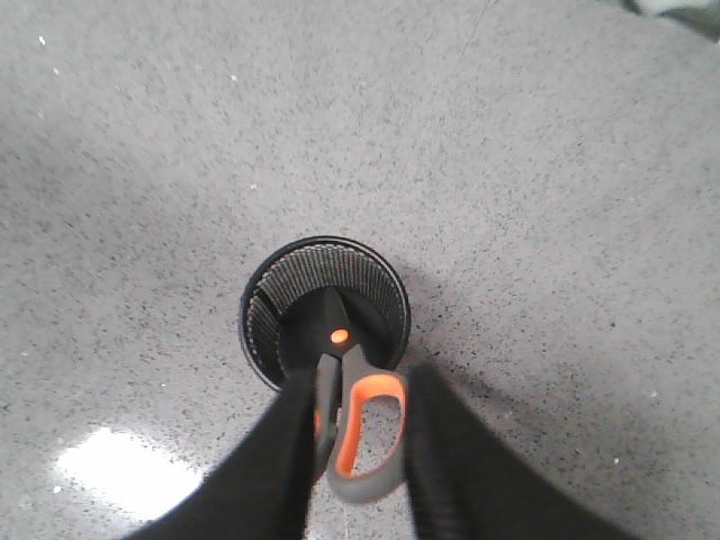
Of the spot at [564, 482] and the spot at [212, 113], the lower depth value goes to the spot at [564, 482].
Relative to the camera, the spot at [672, 312] sits at a depth of 38 centimetres.
From the look of it, the spot at [554, 450] is 35 centimetres from the camera.
From the viewpoint of this photo, the spot at [658, 451] is 35 centimetres away.
Relative to the camera, the spot at [119, 262] sits at a depth of 40 centimetres.
distance from the spot at [35, 406] to the spot at [658, 451] is roughly 40 centimetres
The image puts the spot at [35, 406] at a depth of 37 centimetres.
